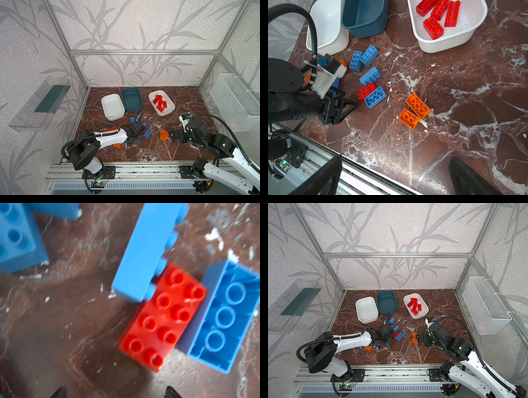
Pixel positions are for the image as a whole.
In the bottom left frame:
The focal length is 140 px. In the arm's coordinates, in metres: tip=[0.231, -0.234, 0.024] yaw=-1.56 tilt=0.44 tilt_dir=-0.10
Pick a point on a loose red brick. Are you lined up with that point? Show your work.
Loose red brick: at (161, 317)
Spot straight below the gripper: (113, 383)
Offset right in the picture ~ 0.033 m
Offset up in the picture ~ 0.052 m
Picture right, in the arm's axes = (cos(yaw), sin(yaw)) = (cos(-1.56), sin(-1.56)) = (0.011, -1.000)
Picture up, in the arm's axes = (-sin(yaw), cos(yaw)) = (1.000, 0.011)
Move = offset right * picture right + offset up * picture up = 0.033 * (0.011, -1.000) + 0.052 * (1.000, 0.011) = (0.052, -0.032) m
Goal = tip + move = (0.231, -0.234) + (0.052, -0.032) = (0.283, -0.266) m
Length of the move = sqrt(0.052**2 + (-0.032)**2) = 0.061 m
Lined up (within 0.02 m)? 0.061 >= 0.02, so no
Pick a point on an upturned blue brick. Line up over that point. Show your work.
Upturned blue brick: at (224, 317)
Spot straight below the gripper: (113, 383)
Offset right in the picture ~ 0.077 m
Offset up in the picture ~ 0.051 m
Picture right, in the arm's axes = (cos(yaw), sin(yaw)) = (cos(-1.56), sin(-1.56)) = (0.011, -1.000)
Picture up, in the arm's axes = (-sin(yaw), cos(yaw)) = (1.000, 0.011)
Move = offset right * picture right + offset up * picture up = 0.077 * (0.011, -1.000) + 0.051 * (1.000, 0.011) = (0.052, -0.076) m
Goal = tip + move = (0.231, -0.234) + (0.052, -0.076) = (0.283, -0.310) m
Length of the move = sqrt(0.052**2 + (-0.076)**2) = 0.092 m
Lined up already (within 0.02 m)? 0.092 >= 0.02, so no
